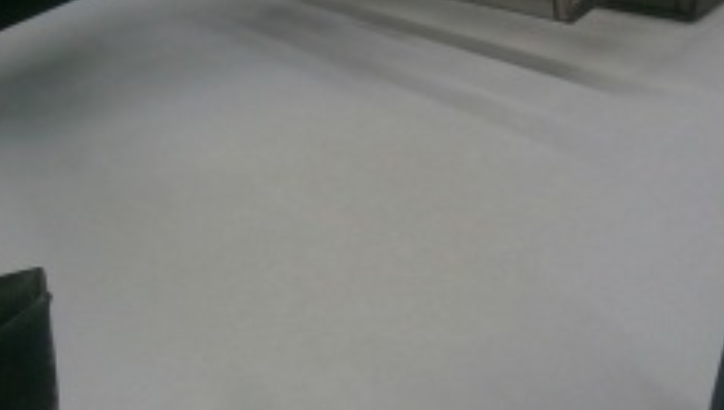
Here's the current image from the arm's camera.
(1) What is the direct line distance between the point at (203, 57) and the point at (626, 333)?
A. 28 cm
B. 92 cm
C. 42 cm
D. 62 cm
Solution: A
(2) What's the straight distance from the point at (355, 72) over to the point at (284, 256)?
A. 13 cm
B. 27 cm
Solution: A
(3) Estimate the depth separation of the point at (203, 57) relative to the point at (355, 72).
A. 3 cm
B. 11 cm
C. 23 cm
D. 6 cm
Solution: D
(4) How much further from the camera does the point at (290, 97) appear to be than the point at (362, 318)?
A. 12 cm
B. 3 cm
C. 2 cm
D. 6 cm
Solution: A
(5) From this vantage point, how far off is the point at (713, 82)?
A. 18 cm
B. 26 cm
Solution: B
